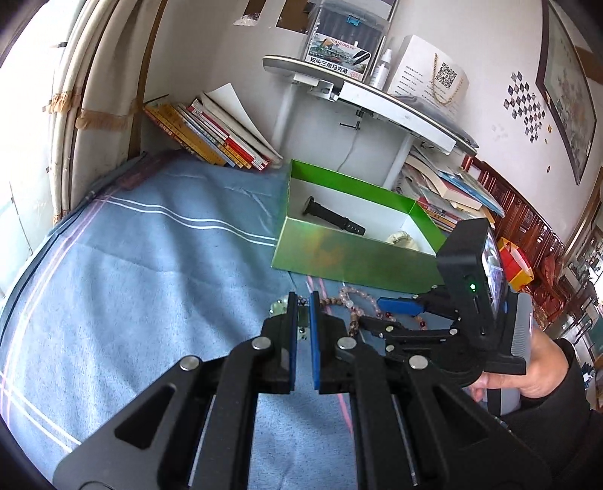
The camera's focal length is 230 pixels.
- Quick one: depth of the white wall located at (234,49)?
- Estimated at 411mm.
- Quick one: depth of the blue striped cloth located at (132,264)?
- Estimated at 205mm.
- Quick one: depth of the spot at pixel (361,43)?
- Estimated at 328mm.
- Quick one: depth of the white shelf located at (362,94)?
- Estimated at 286mm.
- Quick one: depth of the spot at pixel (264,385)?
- Estimated at 63mm.
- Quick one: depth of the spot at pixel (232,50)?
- Estimated at 411mm.
